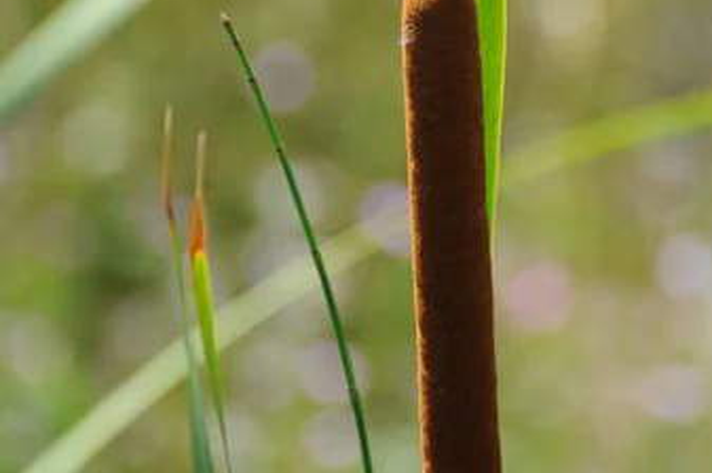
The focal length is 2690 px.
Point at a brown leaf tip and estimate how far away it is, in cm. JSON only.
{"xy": [199, 203], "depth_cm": 64.4}
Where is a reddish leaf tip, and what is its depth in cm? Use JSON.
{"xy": [167, 167], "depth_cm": 67.6}
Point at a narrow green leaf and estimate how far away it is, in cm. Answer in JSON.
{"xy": [493, 174], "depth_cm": 62.2}
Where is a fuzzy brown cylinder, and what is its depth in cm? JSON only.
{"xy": [453, 345], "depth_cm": 58.9}
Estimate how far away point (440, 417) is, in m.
0.59
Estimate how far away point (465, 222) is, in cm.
58.3
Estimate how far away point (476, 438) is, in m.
0.59
